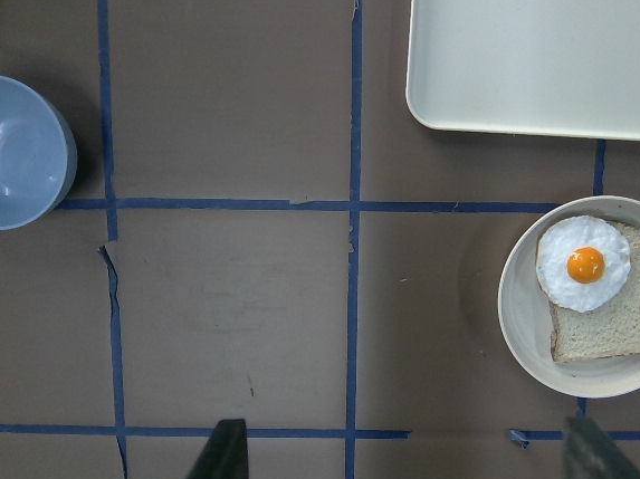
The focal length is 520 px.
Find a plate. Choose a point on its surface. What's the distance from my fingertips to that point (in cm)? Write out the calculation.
Where the fingertips would meet: pixel (400, 432), depth ~ 16.0 cm
Plate: pixel (525, 317), depth ~ 52.1 cm
Ahead = object depth - fingertip depth = 52.1 - 16.0 = 36.1 cm
Right of the fingertips ~ 15.4 cm
Down from the fingertips ~ 1.4 cm
Straight-line distance = sqrt(ahead**2 + right**2 + down**2) = sqrt(36.1**2 + 15.4**2 + 1.4**2) = 39.3 cm
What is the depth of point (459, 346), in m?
0.533
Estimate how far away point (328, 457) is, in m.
0.547
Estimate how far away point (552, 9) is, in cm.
49.1
